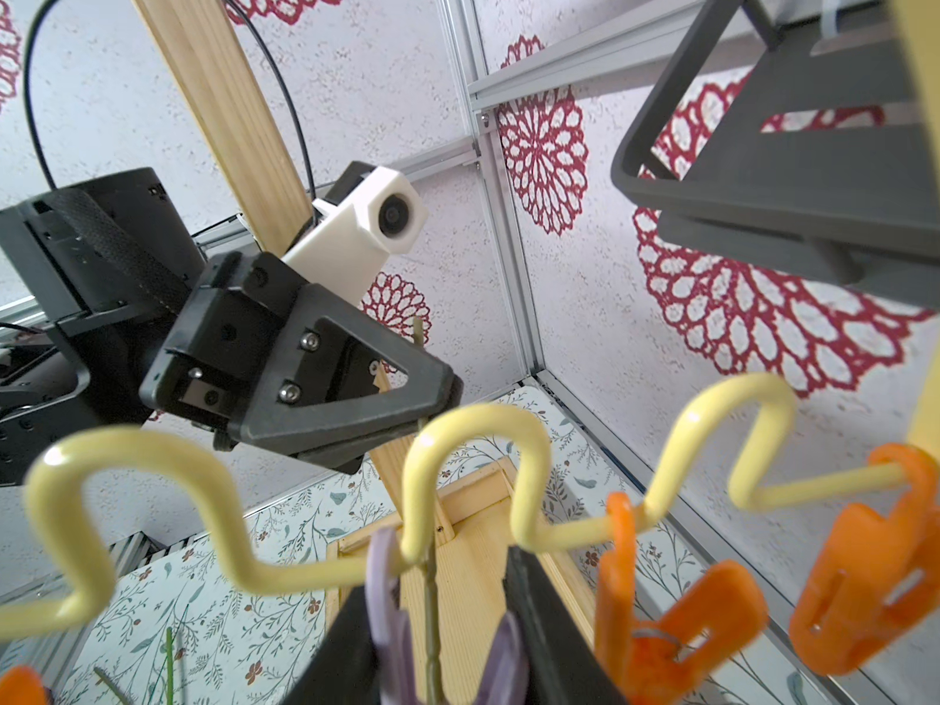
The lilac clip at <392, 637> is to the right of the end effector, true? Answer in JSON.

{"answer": false}

